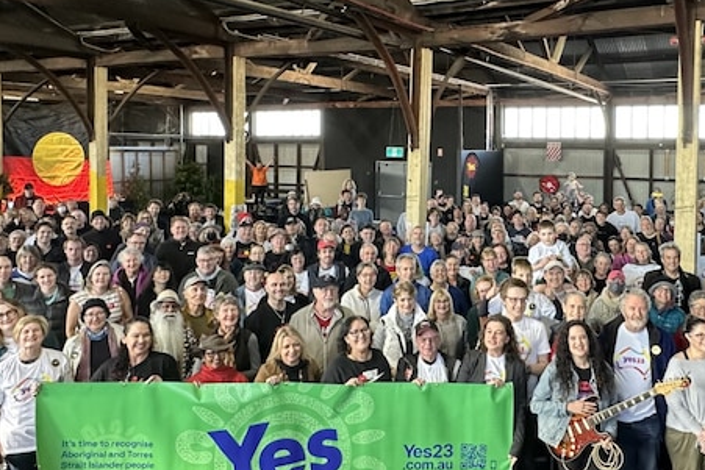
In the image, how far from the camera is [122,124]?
29.9 m

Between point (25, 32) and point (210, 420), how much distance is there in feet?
37.3

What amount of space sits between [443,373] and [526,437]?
67 centimetres

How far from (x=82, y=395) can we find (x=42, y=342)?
0.62 m

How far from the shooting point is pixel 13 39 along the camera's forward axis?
14.0 m

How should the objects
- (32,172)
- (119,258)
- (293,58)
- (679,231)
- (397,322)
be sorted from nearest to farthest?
(397,322) < (119,258) < (679,231) < (293,58) < (32,172)

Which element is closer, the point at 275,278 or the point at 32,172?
the point at 275,278

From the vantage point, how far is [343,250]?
994 cm

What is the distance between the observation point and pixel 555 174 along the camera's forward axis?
24.0 metres

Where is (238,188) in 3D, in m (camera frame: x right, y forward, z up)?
(-1.95, 14.26, 0.78)

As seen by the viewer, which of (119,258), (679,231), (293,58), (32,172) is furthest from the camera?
(32,172)

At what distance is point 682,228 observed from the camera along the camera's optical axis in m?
9.86

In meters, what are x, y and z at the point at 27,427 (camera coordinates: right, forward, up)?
(-2.03, 5.12, -1.22)

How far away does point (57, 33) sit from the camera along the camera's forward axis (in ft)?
48.5

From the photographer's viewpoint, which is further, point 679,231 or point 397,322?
point 679,231

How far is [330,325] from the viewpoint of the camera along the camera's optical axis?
18.9ft

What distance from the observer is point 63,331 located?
7052 mm

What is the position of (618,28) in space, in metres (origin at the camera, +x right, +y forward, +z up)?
(3.46, 10.40, 2.66)

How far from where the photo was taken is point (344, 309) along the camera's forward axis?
6.17 metres

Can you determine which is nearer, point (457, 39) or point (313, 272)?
point (313, 272)

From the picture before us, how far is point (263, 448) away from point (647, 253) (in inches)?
220

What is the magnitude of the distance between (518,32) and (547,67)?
16.9ft

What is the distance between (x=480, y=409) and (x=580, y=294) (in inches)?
47.0
